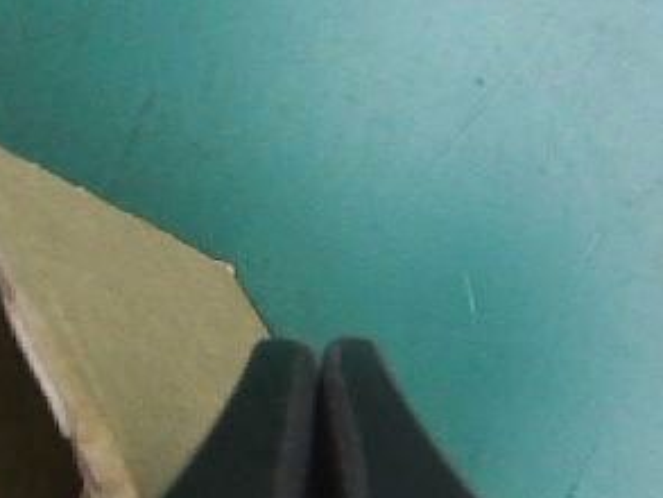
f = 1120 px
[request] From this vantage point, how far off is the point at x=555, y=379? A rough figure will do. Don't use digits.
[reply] Twenty-nine centimetres
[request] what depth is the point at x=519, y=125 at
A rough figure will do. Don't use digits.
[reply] Twenty-nine centimetres
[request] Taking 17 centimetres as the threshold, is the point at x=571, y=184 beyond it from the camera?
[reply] Yes
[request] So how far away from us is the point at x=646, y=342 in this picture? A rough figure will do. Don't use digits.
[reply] Twenty-nine centimetres
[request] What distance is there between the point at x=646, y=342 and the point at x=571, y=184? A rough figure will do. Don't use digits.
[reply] Four centimetres
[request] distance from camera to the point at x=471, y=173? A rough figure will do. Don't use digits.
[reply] Twenty-nine centimetres
